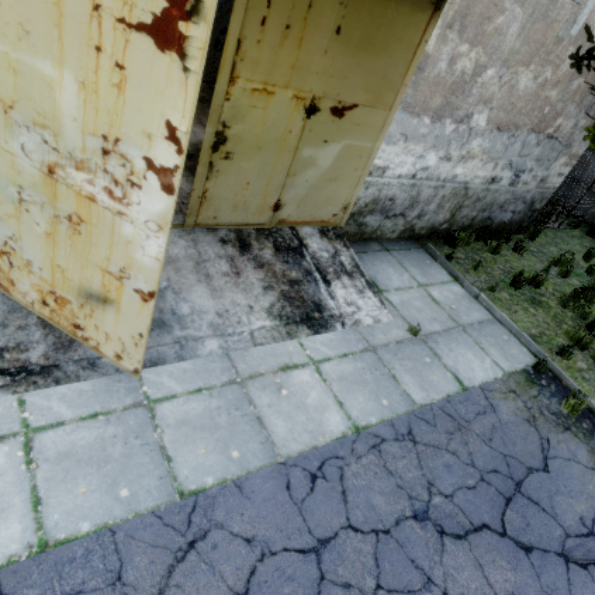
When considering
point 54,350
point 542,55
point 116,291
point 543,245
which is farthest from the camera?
point 543,245

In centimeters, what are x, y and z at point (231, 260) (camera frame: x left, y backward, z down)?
(89, -614, -52)

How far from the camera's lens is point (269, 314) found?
5877 millimetres

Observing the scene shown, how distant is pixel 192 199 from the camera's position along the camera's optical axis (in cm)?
583

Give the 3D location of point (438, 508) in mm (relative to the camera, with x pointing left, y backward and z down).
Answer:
(-1428, -4665, 2106)

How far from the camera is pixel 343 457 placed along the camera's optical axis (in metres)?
4.75

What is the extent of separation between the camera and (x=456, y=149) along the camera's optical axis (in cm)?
778

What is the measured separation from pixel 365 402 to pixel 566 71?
7.10 metres

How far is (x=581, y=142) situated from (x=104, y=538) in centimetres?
1134

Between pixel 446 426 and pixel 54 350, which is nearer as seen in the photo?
pixel 54 350

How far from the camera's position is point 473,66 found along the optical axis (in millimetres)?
6587

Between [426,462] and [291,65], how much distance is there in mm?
4796

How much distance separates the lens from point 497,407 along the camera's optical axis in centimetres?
611

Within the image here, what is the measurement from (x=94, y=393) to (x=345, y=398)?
2666 mm

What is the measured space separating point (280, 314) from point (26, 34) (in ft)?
13.0

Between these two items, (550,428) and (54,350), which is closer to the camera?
(54,350)

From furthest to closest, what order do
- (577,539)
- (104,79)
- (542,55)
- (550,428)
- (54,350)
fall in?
1. (542,55)
2. (550,428)
3. (577,539)
4. (54,350)
5. (104,79)

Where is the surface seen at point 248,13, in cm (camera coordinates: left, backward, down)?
(51, -452, -299)

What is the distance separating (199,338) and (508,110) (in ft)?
21.9

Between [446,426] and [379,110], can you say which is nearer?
[446,426]

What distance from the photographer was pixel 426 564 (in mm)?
4204

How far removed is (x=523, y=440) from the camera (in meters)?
5.79

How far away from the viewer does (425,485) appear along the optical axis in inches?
190
